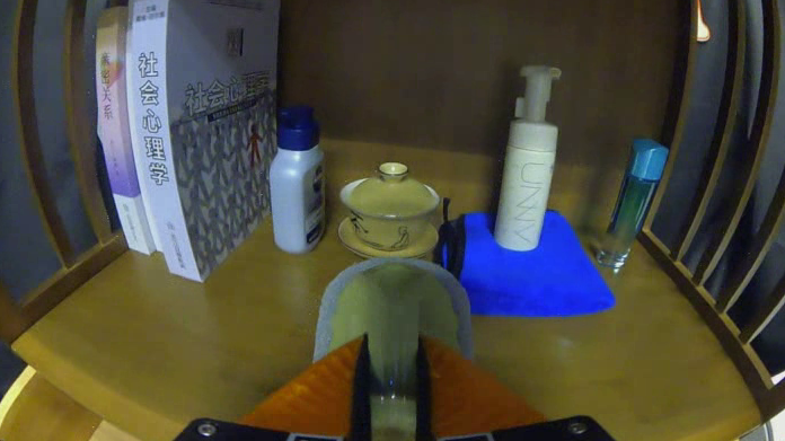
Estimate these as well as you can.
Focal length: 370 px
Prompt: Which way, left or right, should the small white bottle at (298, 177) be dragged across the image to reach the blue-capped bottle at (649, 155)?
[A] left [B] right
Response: B

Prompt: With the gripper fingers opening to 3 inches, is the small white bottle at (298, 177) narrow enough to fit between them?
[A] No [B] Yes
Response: B

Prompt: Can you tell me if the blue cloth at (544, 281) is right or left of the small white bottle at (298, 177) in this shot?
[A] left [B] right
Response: B

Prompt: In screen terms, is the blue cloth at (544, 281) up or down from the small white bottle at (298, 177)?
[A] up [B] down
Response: B

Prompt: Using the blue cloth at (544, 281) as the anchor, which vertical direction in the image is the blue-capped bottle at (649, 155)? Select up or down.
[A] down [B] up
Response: B

